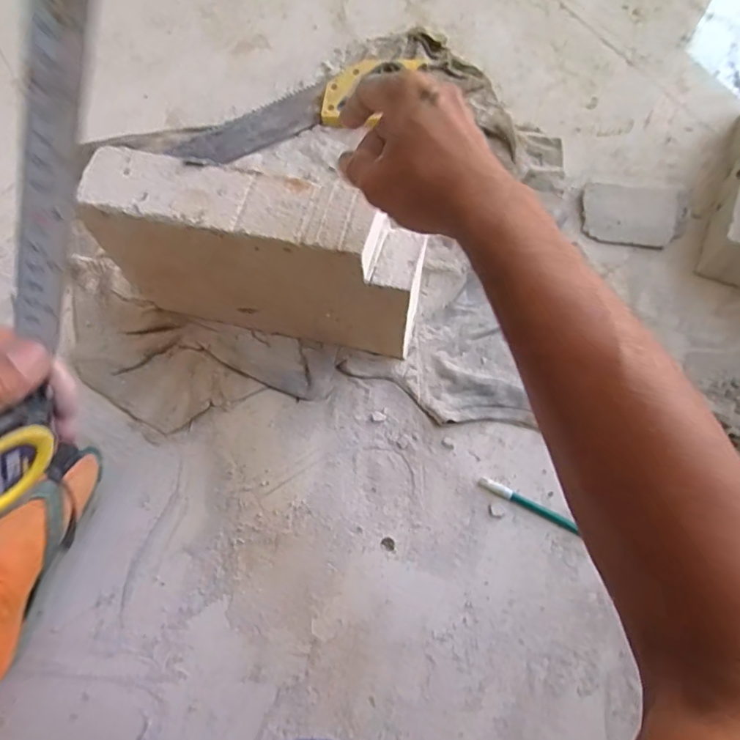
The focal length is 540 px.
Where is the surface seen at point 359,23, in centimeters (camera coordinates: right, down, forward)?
(-1.7, -55.2, 85.4)

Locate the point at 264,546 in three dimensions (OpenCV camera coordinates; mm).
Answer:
(-113, 190, 577)

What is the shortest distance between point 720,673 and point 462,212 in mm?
227

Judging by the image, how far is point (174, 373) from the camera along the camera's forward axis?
2.113 ft

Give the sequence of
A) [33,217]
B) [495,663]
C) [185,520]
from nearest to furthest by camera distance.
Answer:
[33,217]
[495,663]
[185,520]

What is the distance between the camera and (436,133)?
30.4 cm

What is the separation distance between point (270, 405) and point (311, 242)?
230 mm

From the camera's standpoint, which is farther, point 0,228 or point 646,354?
point 0,228

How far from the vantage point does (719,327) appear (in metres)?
0.65

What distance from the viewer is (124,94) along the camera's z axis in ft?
2.59

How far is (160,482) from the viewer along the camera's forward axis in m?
0.60

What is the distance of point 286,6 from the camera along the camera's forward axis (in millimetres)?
858

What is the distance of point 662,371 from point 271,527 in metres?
0.46

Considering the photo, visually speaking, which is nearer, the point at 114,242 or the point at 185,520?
the point at 114,242

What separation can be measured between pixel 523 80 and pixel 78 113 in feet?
2.48

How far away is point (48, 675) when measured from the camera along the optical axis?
53.3cm

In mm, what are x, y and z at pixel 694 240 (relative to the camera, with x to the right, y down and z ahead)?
(420, -167, 694)

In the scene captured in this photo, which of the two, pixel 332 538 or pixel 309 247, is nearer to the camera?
pixel 309 247

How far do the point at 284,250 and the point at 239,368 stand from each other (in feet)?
0.64

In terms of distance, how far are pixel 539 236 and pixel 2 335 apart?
0.27 metres

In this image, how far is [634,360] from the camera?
0.23 metres

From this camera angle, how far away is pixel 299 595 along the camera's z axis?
557 mm

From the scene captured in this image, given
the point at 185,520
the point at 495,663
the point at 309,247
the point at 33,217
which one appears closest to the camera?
the point at 33,217
